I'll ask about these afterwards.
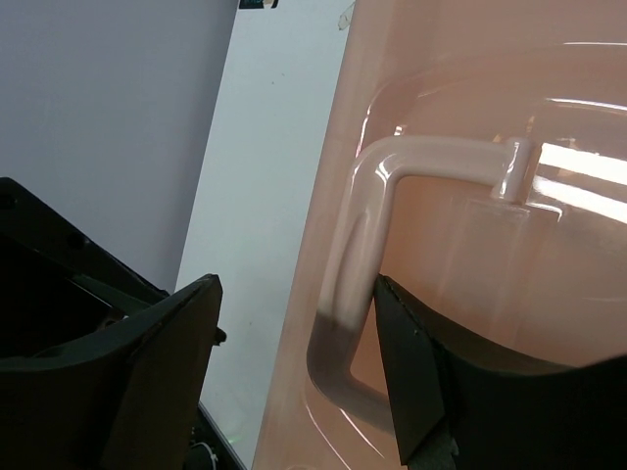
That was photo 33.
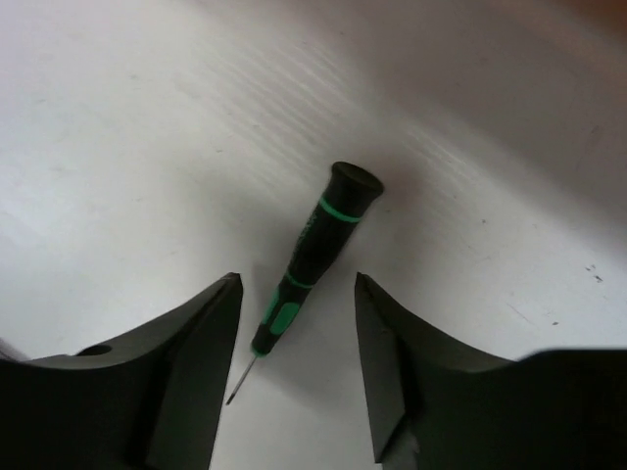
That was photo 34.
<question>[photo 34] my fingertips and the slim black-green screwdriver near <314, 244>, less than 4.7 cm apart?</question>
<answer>yes</answer>
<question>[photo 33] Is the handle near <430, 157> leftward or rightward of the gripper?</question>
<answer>right</answer>
